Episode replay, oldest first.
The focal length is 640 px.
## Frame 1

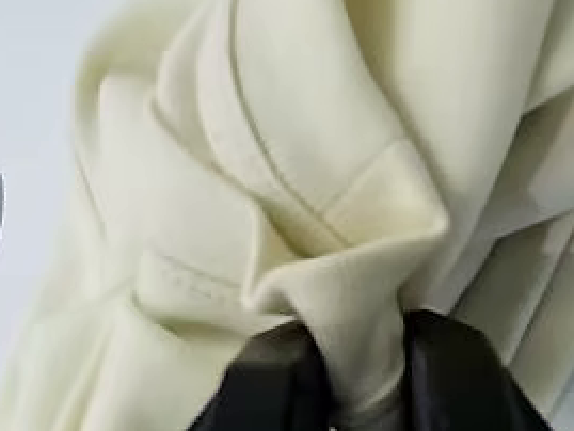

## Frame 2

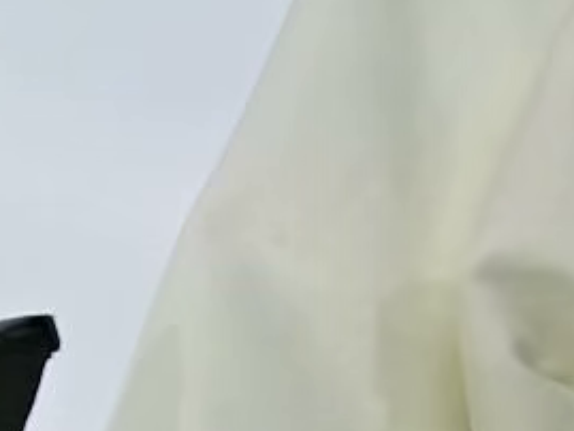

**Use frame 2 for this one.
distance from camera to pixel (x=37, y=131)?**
20.3 cm

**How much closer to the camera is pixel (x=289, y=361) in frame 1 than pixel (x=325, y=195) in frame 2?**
10.2 cm

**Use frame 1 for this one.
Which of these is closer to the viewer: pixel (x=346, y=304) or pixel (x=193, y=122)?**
pixel (x=346, y=304)

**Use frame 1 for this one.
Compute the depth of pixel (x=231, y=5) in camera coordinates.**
10.1 cm

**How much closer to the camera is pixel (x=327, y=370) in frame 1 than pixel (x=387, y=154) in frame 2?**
10.4 cm

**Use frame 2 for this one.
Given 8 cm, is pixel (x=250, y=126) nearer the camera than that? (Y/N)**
N

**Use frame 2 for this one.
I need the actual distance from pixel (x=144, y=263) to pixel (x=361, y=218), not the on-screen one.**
5.6 cm

